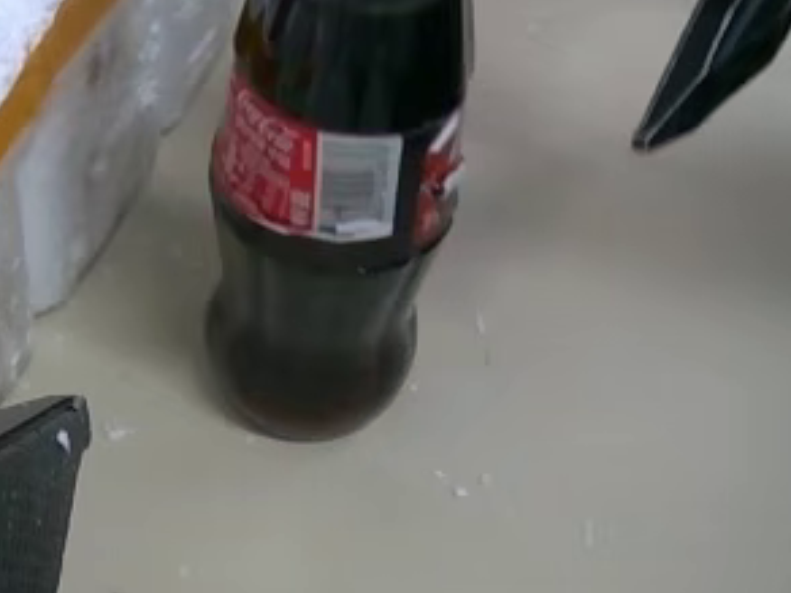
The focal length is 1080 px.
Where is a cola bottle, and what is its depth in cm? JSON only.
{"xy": [339, 142], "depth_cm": 20.4}
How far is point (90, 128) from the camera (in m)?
0.257
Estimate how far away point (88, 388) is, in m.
0.278
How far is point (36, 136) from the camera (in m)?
0.222
